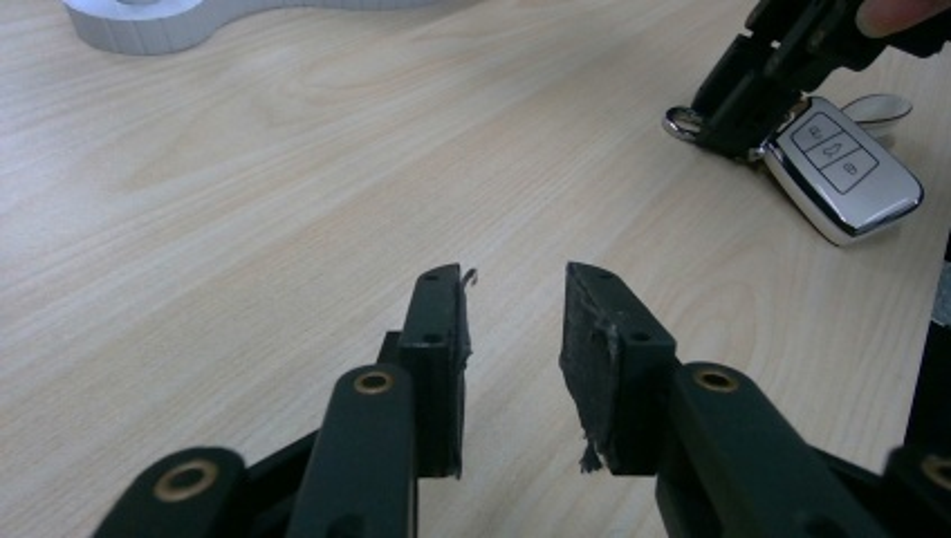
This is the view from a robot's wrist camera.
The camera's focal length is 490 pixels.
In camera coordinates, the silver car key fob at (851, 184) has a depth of 20.0 centimeters.
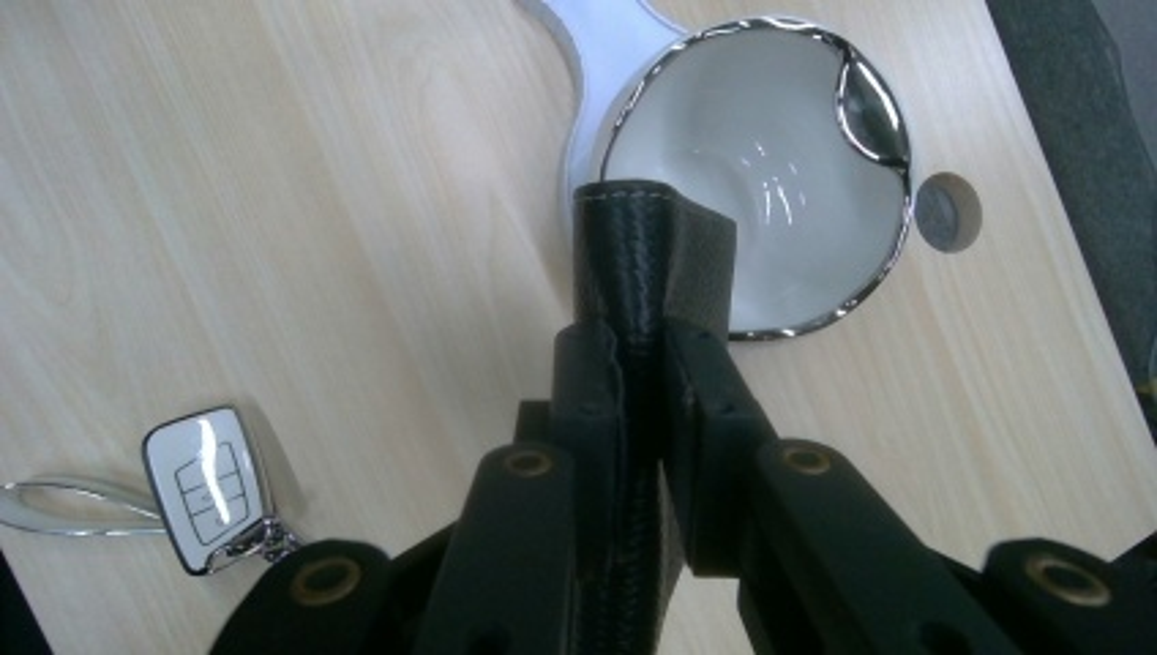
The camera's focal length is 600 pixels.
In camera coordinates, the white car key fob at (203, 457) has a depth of 25.2 centimeters.
